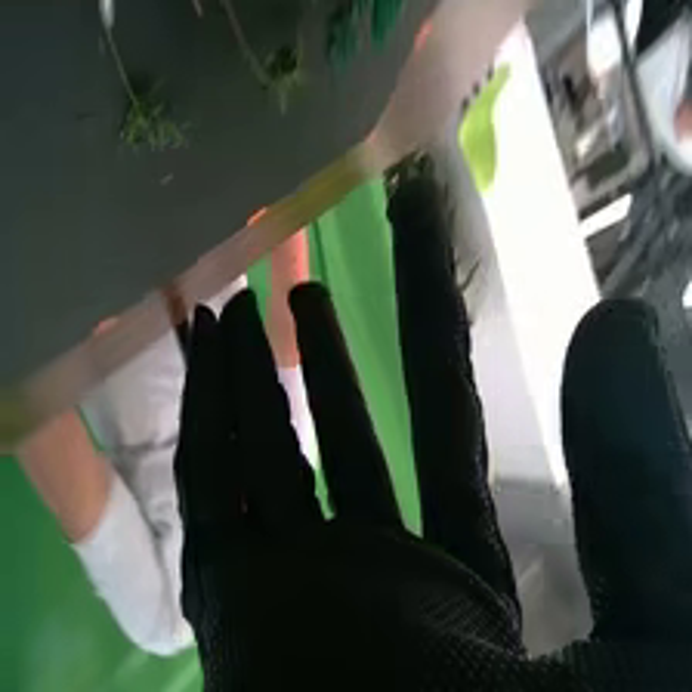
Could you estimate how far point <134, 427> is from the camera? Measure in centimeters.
Estimated at 69.3 centimeters.
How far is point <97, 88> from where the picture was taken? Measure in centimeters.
That's 14.2 centimeters.
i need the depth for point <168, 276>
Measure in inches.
About 12.5 inches from the camera.
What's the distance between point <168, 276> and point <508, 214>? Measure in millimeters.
approx 2323 millimeters
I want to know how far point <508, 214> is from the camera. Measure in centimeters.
The camera is 226.0 centimeters from point <508, 214>.
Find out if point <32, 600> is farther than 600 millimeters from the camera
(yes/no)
Yes.
